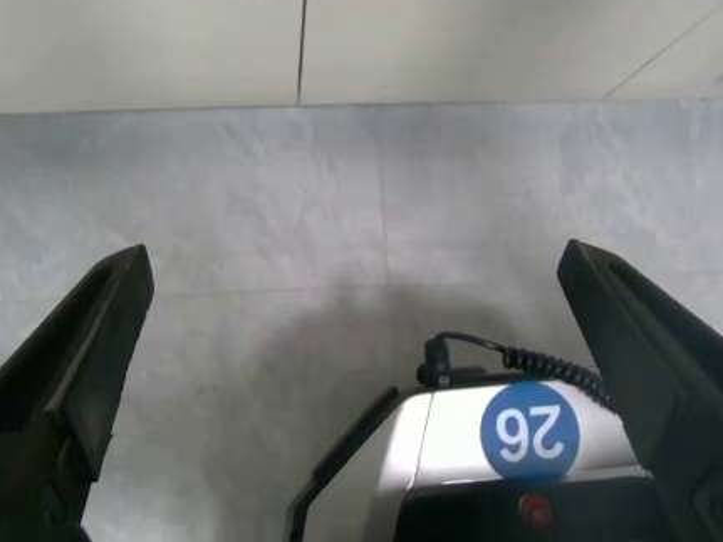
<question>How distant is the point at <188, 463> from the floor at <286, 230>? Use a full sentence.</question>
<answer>From the floor at <286, 230> to the point at <188, 463> it is 13.4 in.</answer>
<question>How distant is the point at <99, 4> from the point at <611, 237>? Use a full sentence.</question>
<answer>From the point at <611, 237> to the point at <99, 4> it is 28.6 in.</answer>
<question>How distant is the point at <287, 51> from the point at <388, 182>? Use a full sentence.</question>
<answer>From the point at <388, 182> to the point at <287, 51> it is 11.0 in.</answer>
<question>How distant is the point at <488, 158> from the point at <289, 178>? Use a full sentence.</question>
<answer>From the point at <289, 178> to the point at <488, 158> it is 11.6 in.</answer>
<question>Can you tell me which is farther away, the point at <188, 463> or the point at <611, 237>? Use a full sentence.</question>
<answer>From the camera's viewpoint, the farther of the point at <188, 463> and the point at <611, 237> is the point at <611, 237>.</answer>
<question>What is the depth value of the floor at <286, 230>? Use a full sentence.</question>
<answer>The floor at <286, 230> is at a depth of 30.1 in.</answer>
